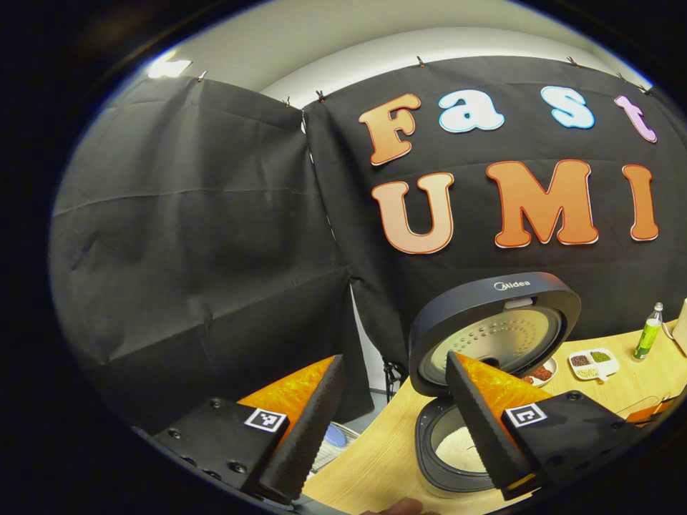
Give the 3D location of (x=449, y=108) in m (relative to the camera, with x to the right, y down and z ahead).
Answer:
(0.354, -0.637, 0.608)

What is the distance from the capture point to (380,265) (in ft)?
3.397

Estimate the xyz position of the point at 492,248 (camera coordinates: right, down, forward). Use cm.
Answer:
(47.9, -3.5, 62.7)

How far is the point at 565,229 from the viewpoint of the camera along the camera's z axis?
1.451 ft

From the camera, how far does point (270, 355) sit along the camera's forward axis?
25.97 inches

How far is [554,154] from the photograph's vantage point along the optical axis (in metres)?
0.411

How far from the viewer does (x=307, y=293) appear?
85.7 centimetres

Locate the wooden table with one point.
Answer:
[373, 458]

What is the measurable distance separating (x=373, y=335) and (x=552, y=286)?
3.448 ft

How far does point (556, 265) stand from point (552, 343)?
0.497 metres

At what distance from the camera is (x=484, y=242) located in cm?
64.3

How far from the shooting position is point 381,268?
1.037 metres

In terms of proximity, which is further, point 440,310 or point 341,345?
point 341,345

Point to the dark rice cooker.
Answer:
(444, 458)

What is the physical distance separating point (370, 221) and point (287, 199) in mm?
378

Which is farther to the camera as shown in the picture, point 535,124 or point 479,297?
point 535,124

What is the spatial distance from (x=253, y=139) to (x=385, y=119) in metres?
0.560

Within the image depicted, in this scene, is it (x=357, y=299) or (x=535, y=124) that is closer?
(x=535, y=124)

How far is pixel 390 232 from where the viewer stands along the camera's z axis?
35.41 inches
